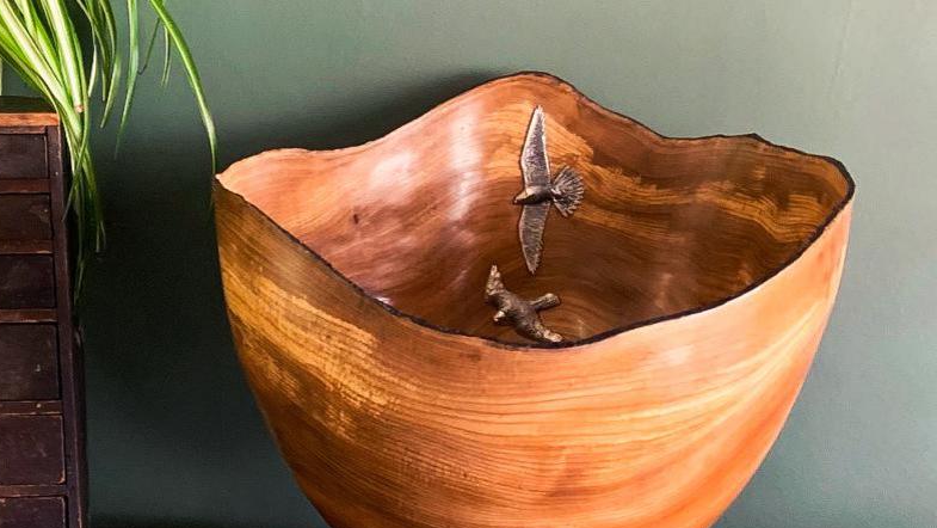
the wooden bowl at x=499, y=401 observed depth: 91.2 cm
